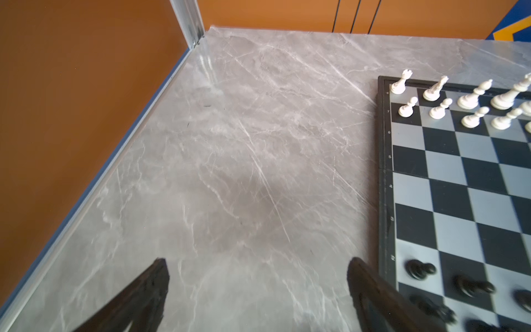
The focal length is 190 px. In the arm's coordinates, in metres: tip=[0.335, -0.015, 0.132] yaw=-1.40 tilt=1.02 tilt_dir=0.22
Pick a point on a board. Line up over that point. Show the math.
Board: pixel (456, 172)
Where the gripper would land: (266, 278)
Offset right in the picture ≈ 0.217 m
Offset up in the picture ≈ 0.093 m
Picture right, in the arm's axes = (cos(yaw), sin(yaw)) = (cos(-1.40), sin(-1.40)) = (0.170, -0.985)
Picture up, in the arm's axes = (-sin(yaw), cos(yaw)) = (0.985, 0.170)
Move = offset right × picture right + offset up × picture up = 0.217 × (0.170, -0.985) + 0.093 × (0.985, 0.170) = (0.128, -0.198) m
Goal = tip + move = (0.335, -0.015) + (0.128, -0.198) = (0.463, -0.213) m
Length of the move = √(0.128² + (-0.198)²) = 0.236 m
Lined up to begin with (within 0.02 m)? 0.236 ≥ 0.02, so no
